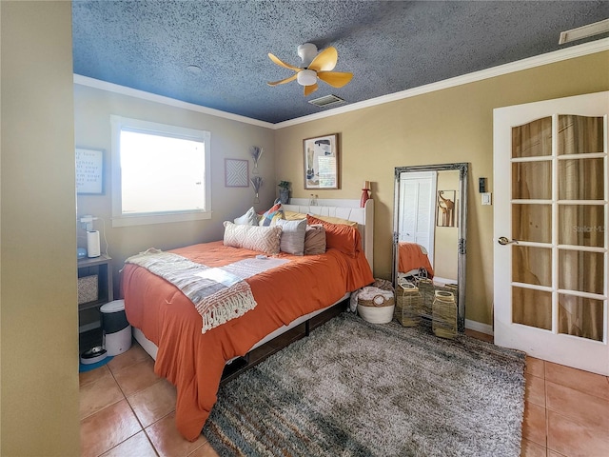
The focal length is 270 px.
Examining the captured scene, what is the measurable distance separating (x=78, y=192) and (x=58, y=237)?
8.15 feet

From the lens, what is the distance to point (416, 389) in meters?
1.91

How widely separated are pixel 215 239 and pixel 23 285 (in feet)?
10.5

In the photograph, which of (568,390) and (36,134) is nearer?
(36,134)

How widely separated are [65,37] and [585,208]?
3.21 m

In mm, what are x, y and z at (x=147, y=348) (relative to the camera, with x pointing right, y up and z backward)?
(-1334, -1026, -2338)

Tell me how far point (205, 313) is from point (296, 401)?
845mm

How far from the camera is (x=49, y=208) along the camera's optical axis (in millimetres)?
740

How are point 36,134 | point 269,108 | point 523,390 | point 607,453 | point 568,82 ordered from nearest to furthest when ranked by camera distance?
point 36,134, point 607,453, point 523,390, point 568,82, point 269,108

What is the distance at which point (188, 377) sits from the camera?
161 centimetres

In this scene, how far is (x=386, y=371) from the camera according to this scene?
6.89ft

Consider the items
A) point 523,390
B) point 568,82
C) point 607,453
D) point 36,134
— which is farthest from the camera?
point 568,82

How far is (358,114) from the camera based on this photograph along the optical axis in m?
3.50

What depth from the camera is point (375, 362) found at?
2225 mm

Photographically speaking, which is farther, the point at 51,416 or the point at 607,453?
the point at 607,453

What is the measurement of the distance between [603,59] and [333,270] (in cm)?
272

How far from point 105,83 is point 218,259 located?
212cm

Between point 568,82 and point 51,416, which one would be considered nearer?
point 51,416

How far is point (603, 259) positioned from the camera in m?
2.07

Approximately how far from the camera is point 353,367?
2152mm

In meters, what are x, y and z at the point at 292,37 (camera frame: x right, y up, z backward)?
(-0.09, 1.42, -2.04)

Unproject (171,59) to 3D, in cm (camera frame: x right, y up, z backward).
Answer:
(-113, 143, -233)

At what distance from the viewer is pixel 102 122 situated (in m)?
2.79
